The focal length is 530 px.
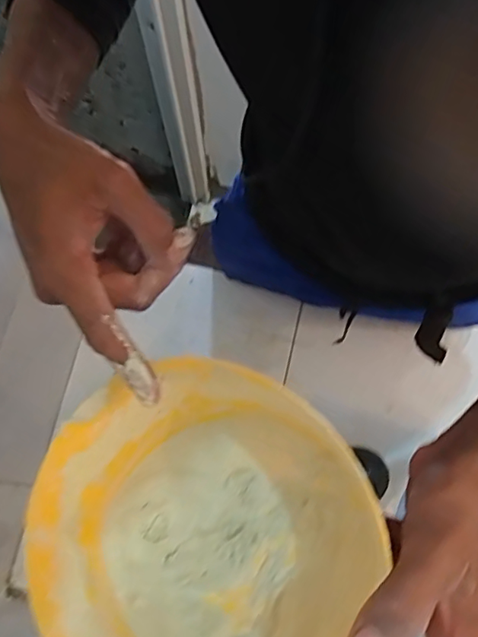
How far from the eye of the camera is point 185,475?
339 mm

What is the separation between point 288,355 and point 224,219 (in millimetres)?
230

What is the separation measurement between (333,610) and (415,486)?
9.7 cm

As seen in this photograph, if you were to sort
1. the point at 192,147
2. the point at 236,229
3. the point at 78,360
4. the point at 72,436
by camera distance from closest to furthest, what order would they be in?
the point at 72,436 → the point at 236,229 → the point at 78,360 → the point at 192,147

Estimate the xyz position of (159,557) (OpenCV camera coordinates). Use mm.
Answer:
(-48, 146, 315)

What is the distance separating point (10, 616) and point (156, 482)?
1.603 feet

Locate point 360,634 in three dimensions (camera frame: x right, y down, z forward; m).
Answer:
(0.047, 0.121, 0.196)

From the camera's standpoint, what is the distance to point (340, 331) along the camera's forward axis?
2.447 feet

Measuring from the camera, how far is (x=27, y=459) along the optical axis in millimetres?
674

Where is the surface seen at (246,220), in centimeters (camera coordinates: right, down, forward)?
(1.0, -11.3, 62.5)

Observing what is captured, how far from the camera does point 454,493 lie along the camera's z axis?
0.757ft

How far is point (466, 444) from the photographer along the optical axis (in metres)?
0.26

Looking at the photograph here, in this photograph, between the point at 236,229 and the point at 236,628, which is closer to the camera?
the point at 236,628

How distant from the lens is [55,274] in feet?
0.94

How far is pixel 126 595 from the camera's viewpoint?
311mm

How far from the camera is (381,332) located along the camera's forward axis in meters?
0.77

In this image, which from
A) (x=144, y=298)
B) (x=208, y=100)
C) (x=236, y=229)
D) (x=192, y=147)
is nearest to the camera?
(x=144, y=298)

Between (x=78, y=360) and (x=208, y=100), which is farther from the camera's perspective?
(x=208, y=100)

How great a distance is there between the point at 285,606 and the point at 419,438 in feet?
1.54

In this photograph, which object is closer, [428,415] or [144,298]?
[144,298]

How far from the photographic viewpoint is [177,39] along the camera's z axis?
3.818ft

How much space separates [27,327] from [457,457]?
0.51 meters

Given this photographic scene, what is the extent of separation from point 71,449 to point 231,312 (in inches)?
20.36
